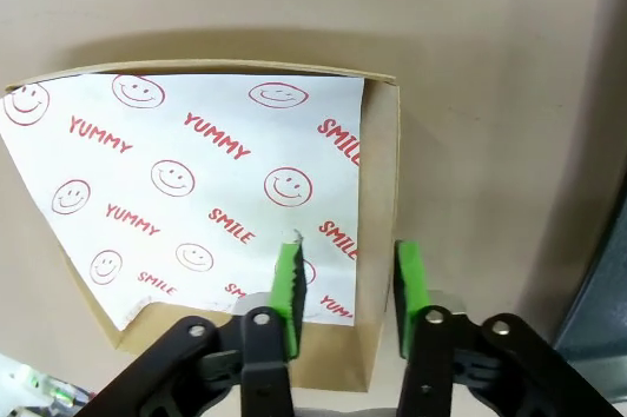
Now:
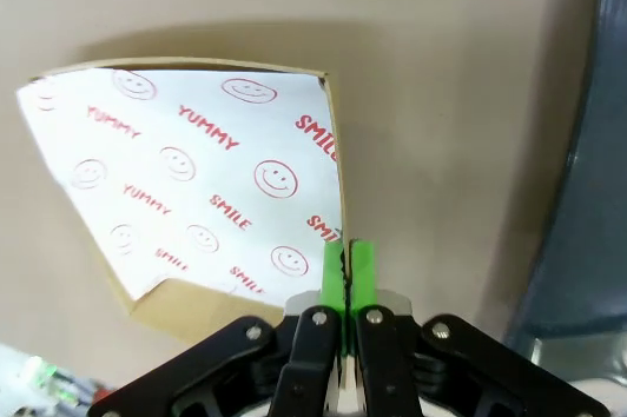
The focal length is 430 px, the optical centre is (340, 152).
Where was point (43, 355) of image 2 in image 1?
[33, 366]
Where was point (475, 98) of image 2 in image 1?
[527, 107]
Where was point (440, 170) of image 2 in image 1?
[480, 188]
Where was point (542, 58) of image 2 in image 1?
[604, 63]
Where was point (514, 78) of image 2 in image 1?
[572, 85]
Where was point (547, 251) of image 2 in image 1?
[588, 274]
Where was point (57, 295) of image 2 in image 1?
[45, 308]
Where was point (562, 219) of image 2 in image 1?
[608, 241]
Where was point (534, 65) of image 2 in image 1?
[595, 70]
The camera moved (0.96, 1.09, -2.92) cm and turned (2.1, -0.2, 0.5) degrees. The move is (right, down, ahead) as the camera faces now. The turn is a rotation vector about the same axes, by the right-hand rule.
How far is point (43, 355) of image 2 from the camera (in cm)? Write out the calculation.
Same point in image 1: (33, 366)
Lens distortion: too large to triangulate
Depth ~ 30.5 cm
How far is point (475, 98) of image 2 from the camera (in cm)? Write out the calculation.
Same point in image 1: (527, 107)
Lens distortion: too large to triangulate
Depth ~ 16.5 cm
